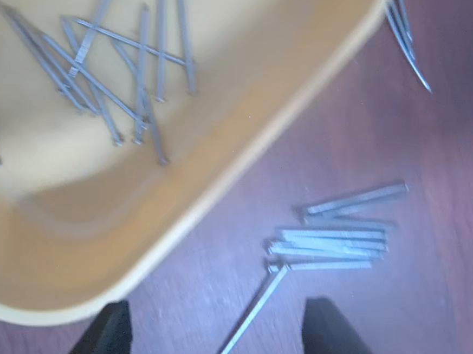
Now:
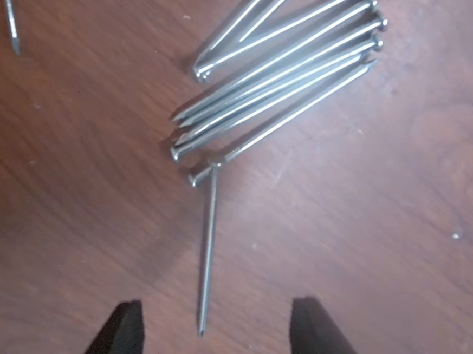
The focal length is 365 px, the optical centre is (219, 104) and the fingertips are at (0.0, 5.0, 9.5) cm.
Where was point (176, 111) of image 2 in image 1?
[284, 228]
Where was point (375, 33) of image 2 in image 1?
[381, 250]
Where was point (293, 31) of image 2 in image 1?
[348, 226]
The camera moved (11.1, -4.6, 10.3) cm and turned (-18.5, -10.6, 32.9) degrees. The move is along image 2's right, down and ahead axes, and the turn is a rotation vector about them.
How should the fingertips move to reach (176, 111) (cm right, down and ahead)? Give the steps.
In image 1: (284, 228)
Lens distortion: small
Corrected for the turn = (284, 228) rotated by (18.5, 10.6, -32.9) degrees = (376, 40)
Disparity in x = 376 − 176 = 200 px
Pixels from centre = 376 − 219 = 157 px
Depth = (focal length × move right − pixels from centre × move ahead) ÷ disparity = (365 × 11.1 − 157 × 10.3) ÷ 200 = (4051.5 − 1617.1) ÷ 200 = 2434.4 ÷ 200 = 12.2 cm
Right of the camera = (x − centre x) × depth ÷ focal length = (176 − 219) × 12.2 ÷ 365 = -1.4 cm
Down from the camera = (y − centre y) × depth ÷ focal length = (111 − 104) × 12.2 ÷ 365 = 0.2 cm
Offset = (right, down, depth) − fingertips = (-1.4, 0.2, 12.2) − (0.0, 5.0, 9.5) = (-1.4, -4.8, 2.7) cm
Between the fingers? no
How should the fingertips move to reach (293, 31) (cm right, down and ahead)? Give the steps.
In image 1: (348, 226)
Lens distortion: small
Corrected for the turn = (348, 226) rotated by (18.5, 10.6, -32.9) degrees = (440, 0)
Disparity in x = 440 − 293 = 147 px
Pixels from centre = 440 − 219 = 221 px
Depth = (focal length × move right − pixels from centre × move ahead) ÷ disparity = (365 × 11.1 − 221 × 10.3) ÷ 147 = (4051.5 − 2276.3) ÷ 147 = 1775.2 ÷ 147 = 12.1 cm
Right of the camera = (x − centre x) × depth ÷ focal length = (293 − 219) × 12.1 ÷ 365 = 2.5 cm
Down from the camera = (y − centre y) × depth ÷ focal length = (31 − 104) × 12.1 ÷ 365 = -2.4 cm
Offset = (right, down, depth) − fingertips = (2.5, -2.4, 12.1) − (0.0, 5.0, 9.5) = (2.5, -7.4, 2.6) cm
Between the fingers? no
